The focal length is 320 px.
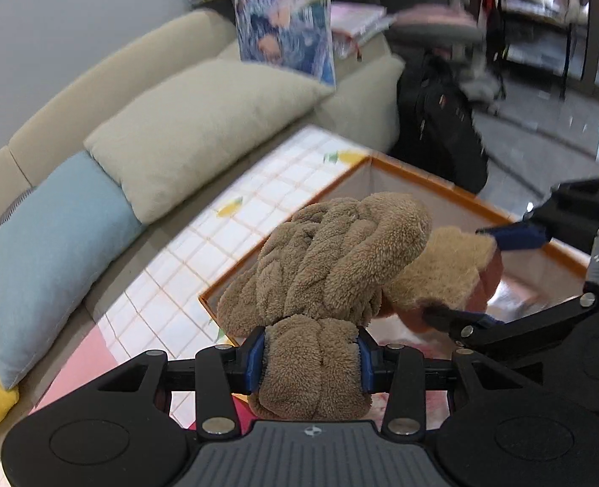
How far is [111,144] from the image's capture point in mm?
533

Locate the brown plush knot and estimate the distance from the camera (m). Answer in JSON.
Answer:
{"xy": [332, 255], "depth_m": 0.136}

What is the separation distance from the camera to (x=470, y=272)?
0.499ft

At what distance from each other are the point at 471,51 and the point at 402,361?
1639 mm

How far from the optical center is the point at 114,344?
370mm

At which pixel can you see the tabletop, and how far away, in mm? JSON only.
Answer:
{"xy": [244, 205], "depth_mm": 474}

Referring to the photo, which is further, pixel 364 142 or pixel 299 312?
pixel 364 142

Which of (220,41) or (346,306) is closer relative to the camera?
(346,306)

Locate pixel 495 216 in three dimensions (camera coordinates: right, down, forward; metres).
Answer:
(0.164, -0.025, 0.228)

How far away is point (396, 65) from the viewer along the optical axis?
0.786 m

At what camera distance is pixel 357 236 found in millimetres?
136

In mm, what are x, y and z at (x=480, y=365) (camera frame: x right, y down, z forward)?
(54, 36, 79)

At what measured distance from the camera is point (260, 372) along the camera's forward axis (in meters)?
0.111

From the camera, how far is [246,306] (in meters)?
0.160

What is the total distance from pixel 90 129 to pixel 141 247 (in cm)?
70.1

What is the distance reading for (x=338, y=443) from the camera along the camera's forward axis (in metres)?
0.053

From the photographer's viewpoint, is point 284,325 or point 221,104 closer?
point 284,325

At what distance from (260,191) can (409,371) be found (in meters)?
0.434

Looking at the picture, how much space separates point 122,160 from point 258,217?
0.292 m
